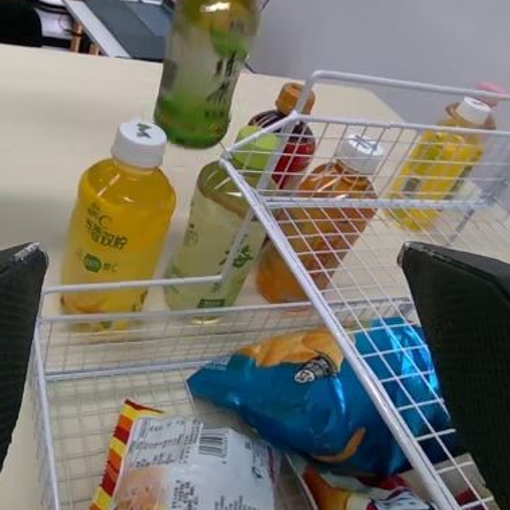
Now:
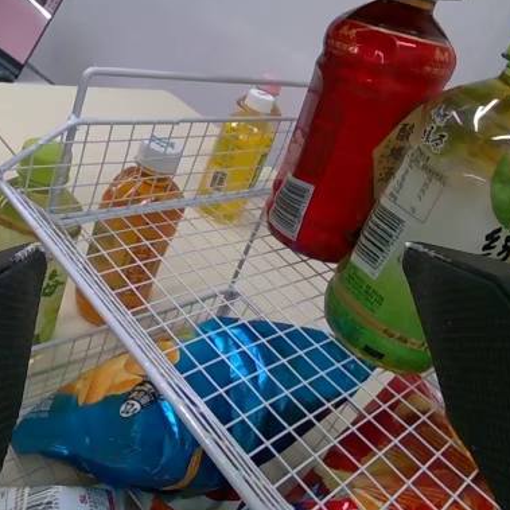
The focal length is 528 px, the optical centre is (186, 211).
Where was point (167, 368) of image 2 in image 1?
[351, 345]
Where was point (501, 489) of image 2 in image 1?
on the gripper
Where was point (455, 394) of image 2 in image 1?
on the gripper
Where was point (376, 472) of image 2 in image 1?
out of view
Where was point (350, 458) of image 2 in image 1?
out of view
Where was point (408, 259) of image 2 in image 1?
on the gripper
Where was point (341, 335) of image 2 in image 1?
out of view
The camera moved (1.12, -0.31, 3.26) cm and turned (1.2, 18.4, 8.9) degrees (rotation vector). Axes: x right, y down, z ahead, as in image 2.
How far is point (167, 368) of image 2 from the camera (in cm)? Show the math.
In image 1: (351, 345)
Lens distortion: small
Without the rotation = (351, 345) rotated by (-1.2, -18.4, -8.9) degrees = (196, 337)
Parallax in y = 337 - 368 = -31 px
Pixels from centre = 337 - 211 = 126 px
Depth = (focal length * move down - pixels from centre * move ahead) / parallax = (528 * (-0.31) - 126 * 3.26) / (-31) = (-163.68 - 410.76) / (-31) = -574.44 / (-31) = 18.5 cm
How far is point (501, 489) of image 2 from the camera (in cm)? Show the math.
In image 1: it moves with the camera, so can't triangulate
Depth ~ 7.4 cm
